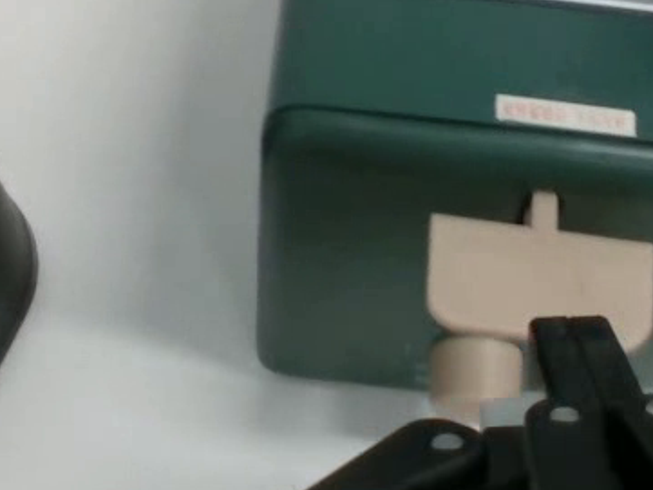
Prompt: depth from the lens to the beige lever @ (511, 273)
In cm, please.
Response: Somewhere near 23.7 centimetres.

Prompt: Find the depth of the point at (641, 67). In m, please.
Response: Its depth is about 0.244 metres.

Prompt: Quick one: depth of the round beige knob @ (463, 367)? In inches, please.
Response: Estimated at 9.1 inches.

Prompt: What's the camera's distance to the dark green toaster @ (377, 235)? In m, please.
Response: That's 0.270 metres.

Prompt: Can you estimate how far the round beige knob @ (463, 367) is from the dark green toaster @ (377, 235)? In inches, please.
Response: Roughly 2.0 inches in a straight line.

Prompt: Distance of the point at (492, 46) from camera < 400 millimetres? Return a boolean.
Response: True

